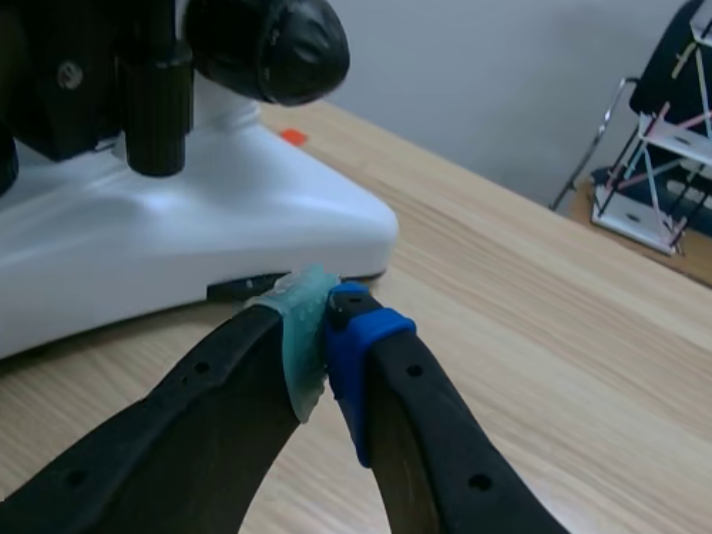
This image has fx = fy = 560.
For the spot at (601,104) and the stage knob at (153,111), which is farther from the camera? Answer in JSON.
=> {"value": "spot at (601,104)"}
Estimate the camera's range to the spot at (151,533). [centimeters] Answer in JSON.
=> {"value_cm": 7.0}
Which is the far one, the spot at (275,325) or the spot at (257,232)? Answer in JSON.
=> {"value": "spot at (257,232)"}
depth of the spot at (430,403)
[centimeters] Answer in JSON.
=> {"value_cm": 8.0}
